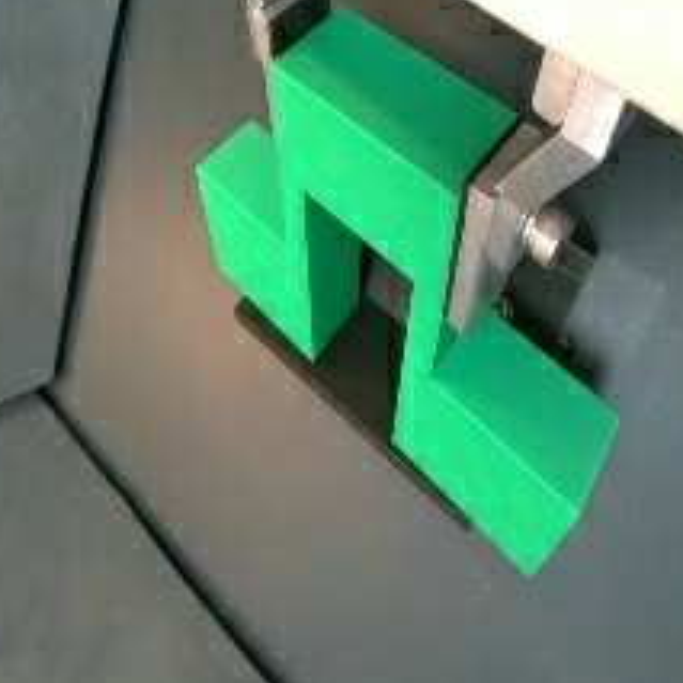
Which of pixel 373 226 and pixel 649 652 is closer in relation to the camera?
pixel 373 226

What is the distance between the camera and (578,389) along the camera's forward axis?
15.3 centimetres

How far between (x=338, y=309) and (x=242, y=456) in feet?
0.355

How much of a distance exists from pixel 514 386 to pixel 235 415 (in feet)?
0.558

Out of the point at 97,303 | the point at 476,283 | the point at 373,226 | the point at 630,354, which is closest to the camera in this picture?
the point at 476,283

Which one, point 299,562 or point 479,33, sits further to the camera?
point 299,562

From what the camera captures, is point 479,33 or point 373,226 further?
point 479,33

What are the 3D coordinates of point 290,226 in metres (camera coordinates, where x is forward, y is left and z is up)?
(0.169, 0.017, 0.029)

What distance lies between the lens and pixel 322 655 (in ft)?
0.889

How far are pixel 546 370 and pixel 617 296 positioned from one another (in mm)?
49

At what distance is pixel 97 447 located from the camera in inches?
13.55

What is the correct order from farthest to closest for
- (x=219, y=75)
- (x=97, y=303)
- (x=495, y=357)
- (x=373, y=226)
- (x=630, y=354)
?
(x=97, y=303)
(x=219, y=75)
(x=630, y=354)
(x=495, y=357)
(x=373, y=226)

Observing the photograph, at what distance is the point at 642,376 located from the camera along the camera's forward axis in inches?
7.12

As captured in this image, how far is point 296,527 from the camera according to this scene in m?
0.269

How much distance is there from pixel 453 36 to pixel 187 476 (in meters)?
0.232

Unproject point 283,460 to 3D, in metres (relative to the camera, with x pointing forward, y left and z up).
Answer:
(0.267, 0.030, -0.047)

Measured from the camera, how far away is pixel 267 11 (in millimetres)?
131

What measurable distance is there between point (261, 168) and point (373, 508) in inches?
5.13

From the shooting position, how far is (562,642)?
20.8 centimetres

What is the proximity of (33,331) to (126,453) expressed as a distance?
0.284ft

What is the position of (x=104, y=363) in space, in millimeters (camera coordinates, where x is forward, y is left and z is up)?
(330, 155, -11)

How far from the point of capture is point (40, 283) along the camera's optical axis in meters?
0.321

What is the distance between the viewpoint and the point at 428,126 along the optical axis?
123 millimetres
